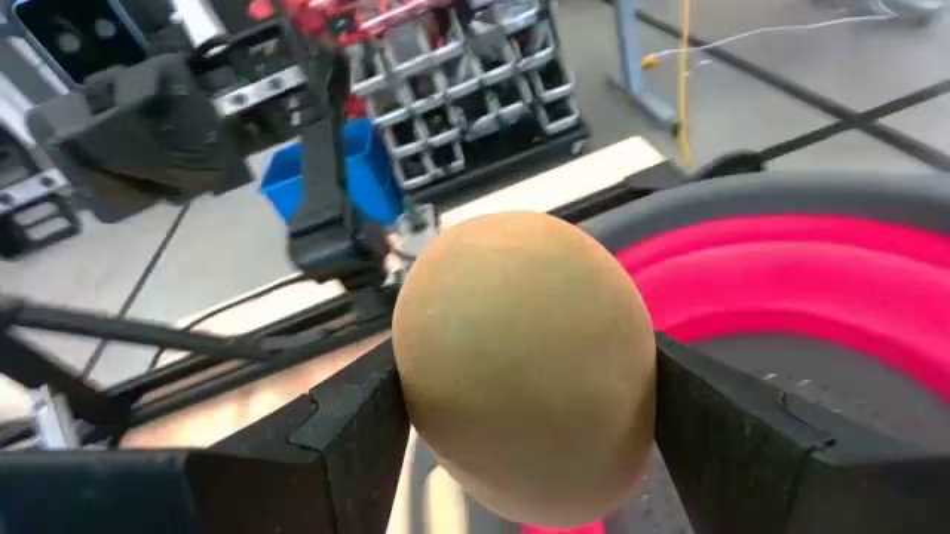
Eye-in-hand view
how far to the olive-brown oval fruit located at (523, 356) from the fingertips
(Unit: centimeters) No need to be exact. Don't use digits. Four centimetres.
